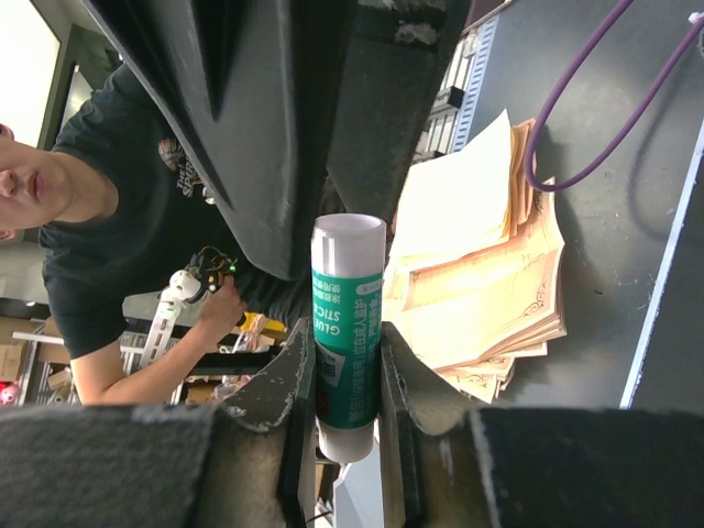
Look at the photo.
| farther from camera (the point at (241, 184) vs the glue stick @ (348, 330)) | glue stick @ (348, 330) |
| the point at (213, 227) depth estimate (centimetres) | 96.2 |
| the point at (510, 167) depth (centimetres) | 48.8 |
